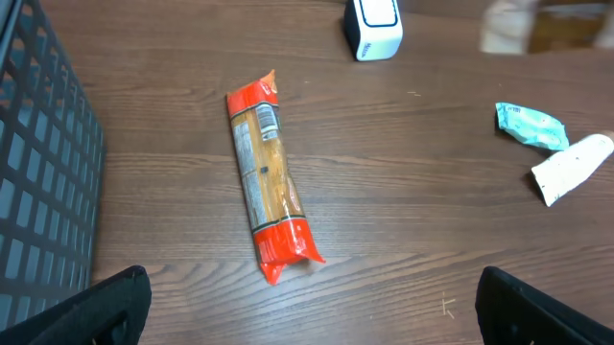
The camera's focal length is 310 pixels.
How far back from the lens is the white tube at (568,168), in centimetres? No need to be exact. 55
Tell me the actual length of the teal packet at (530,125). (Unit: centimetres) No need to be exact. 13
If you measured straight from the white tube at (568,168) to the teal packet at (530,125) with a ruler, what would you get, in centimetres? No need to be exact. 10
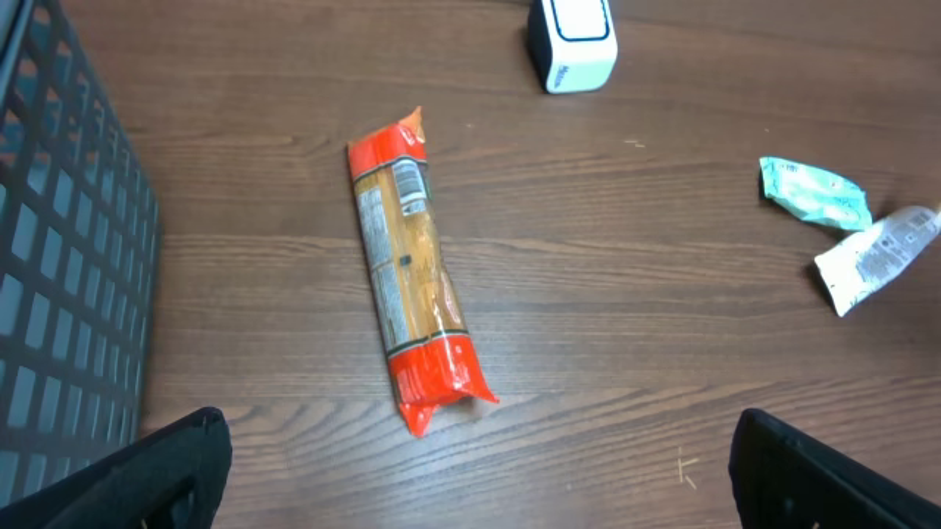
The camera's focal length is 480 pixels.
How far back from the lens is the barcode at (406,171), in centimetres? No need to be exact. 46
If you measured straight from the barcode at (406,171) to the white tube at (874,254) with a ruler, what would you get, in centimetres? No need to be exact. 55
